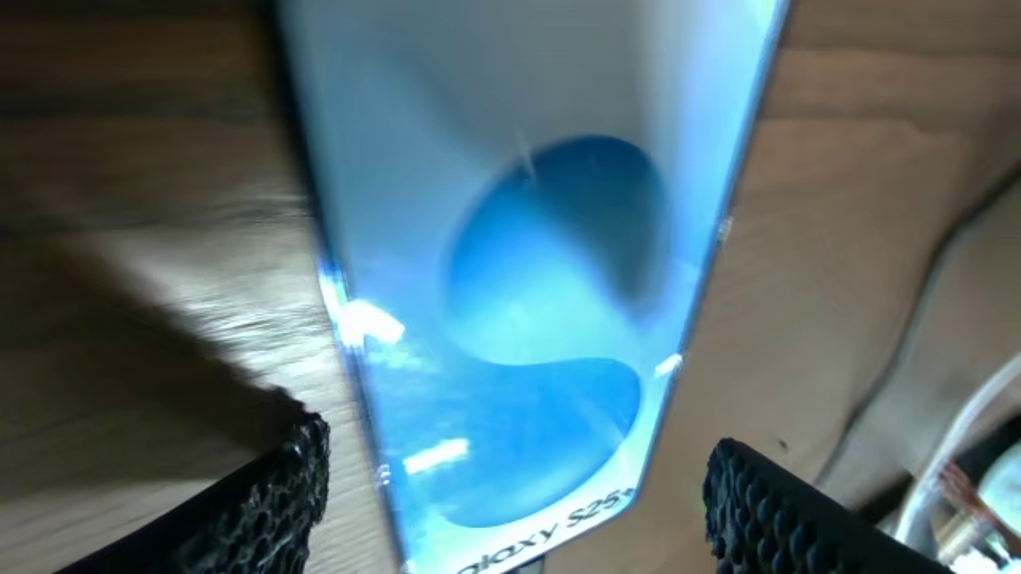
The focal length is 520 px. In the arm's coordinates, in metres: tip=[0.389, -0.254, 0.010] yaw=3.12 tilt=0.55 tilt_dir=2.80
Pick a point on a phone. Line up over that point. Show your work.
Phone: at (527, 126)
Where the gripper would land: (469, 409)
Gap right in the picture ~ 0.011 m
Gap up in the picture ~ 0.058 m
Picture right, in the arm's axes = (cos(yaw), sin(yaw)) = (cos(3.12), sin(3.12)) = (-1.000, 0.022)
Picture up, in the arm's axes = (-sin(yaw), cos(yaw)) = (-0.022, -1.000)
Move = gap right * picture right + gap up * picture up = 0.011 * (-1.000, 0.022) + 0.058 * (-0.022, -1.000) = (-0.012, -0.058) m
New position = tip + move = (0.389, -0.254) + (-0.012, -0.058) = (0.377, -0.312) m
Length of the move = sqrt((-0.012)**2 + (-0.058)**2) = 0.059 m
Lined up before moving (within 0.02 m)? 0.059 >= 0.02, so no
